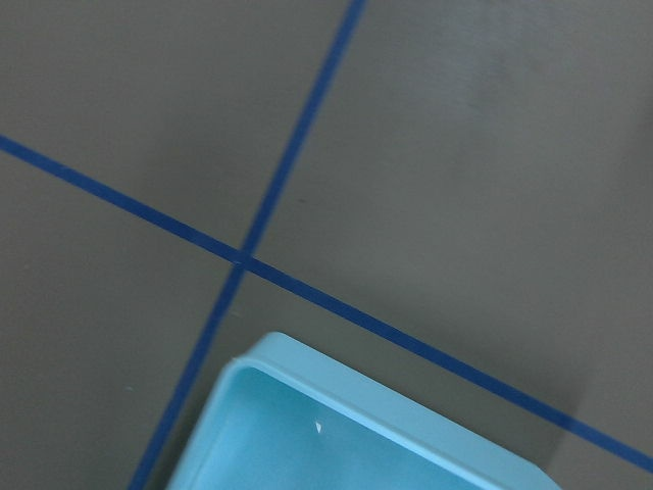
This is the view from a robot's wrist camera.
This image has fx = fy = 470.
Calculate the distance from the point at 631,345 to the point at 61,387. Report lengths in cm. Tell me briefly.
The point at 61,387 lies at a distance from the point at 631,345 of about 41.4 cm.
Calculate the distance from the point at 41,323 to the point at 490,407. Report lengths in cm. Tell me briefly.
The point at 490,407 lies at a distance from the point at 41,323 of about 32.8 cm.
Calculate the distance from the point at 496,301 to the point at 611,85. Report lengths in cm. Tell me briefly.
The point at 611,85 lies at a distance from the point at 496,301 of about 17.1 cm.
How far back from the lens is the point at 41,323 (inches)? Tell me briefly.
In this image, the depth of the point at 41,323 is roughly 13.2 in.
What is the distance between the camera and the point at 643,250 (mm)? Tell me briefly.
The point at 643,250 has a depth from the camera of 335 mm.
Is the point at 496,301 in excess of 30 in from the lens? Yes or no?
No
